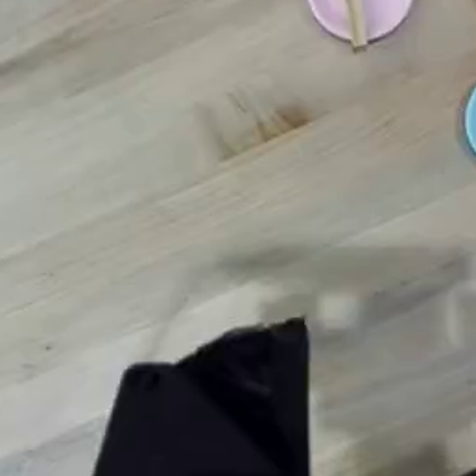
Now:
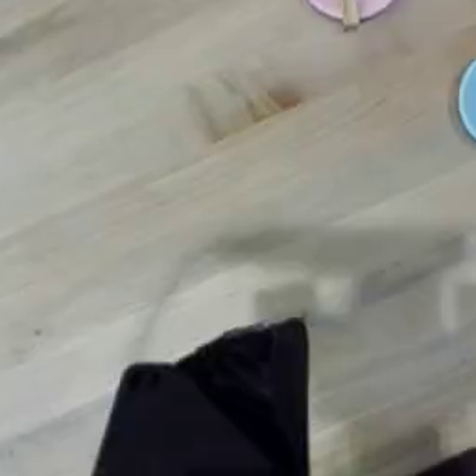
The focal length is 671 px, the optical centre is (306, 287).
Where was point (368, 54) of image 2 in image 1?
[376, 75]
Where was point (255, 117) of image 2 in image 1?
[265, 136]
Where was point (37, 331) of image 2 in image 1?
[47, 345]
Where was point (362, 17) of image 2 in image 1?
[370, 38]
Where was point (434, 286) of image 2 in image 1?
[440, 305]
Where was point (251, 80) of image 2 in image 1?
[262, 99]
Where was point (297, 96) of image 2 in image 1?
[307, 116]
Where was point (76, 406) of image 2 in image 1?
[85, 421]
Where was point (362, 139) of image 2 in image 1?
[370, 158]
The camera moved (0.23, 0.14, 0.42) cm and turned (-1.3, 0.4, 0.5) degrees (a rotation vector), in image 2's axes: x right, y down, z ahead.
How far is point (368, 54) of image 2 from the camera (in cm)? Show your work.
Same point in image 1: (376, 75)
Lens distortion: small
Without the rotation = (376, 75) rotated by (1.3, -0.4, -0.5) degrees = (370, 58)
Shift in y = 58 - 54 = 4 px, too small to triangulate
Depth ≈ 49.6 cm
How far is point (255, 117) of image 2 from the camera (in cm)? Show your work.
Same point in image 1: (265, 136)
Lens distortion: small
Without the rotation = (265, 136) rotated by (1.3, -0.4, -0.5) degrees = (259, 120)
Shift in x = 259 - 255 = 4 px, too small to triangulate
Depth ≈ 49.7 cm
